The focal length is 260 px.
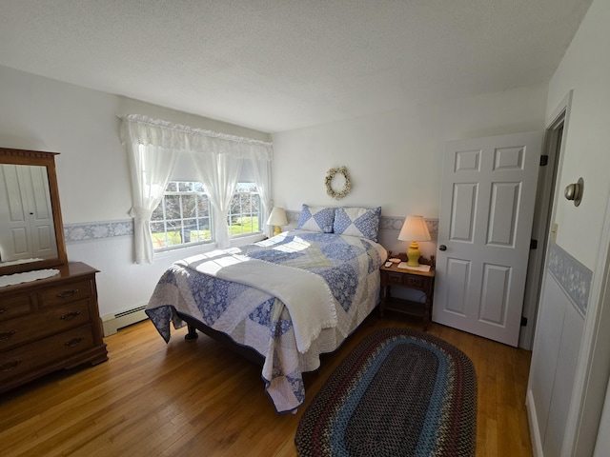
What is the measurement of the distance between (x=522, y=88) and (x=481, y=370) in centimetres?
246

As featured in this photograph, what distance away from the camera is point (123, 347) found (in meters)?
2.35

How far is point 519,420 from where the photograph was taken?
63.2 inches

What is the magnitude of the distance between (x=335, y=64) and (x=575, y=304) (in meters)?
1.96

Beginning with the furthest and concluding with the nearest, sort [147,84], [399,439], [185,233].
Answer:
[185,233]
[147,84]
[399,439]

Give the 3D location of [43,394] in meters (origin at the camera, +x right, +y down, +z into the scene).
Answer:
(-1.83, 1.16, 1.80)

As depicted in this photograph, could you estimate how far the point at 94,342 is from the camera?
6.95 ft

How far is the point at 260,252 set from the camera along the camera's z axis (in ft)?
8.57

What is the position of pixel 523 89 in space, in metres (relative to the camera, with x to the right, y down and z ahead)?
(1.95, -1.25, 2.31)

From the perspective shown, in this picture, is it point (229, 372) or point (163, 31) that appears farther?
point (229, 372)

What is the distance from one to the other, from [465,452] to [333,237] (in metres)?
2.08

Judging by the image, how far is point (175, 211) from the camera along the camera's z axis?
3.22m

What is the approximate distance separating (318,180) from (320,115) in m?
0.87

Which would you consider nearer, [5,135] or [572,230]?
[572,230]

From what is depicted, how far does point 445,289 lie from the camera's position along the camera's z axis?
2.66 m

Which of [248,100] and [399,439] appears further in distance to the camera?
[248,100]

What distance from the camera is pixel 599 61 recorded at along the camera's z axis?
1.14 metres

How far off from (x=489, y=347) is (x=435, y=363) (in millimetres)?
664

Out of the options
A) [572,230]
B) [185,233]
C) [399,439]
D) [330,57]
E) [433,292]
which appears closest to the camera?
[572,230]

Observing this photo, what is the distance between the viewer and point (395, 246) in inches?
124

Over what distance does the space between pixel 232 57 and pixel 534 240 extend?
2851 millimetres

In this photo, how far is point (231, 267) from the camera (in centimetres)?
213

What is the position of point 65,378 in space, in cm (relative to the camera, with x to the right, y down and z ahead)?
(-182, 114, 196)
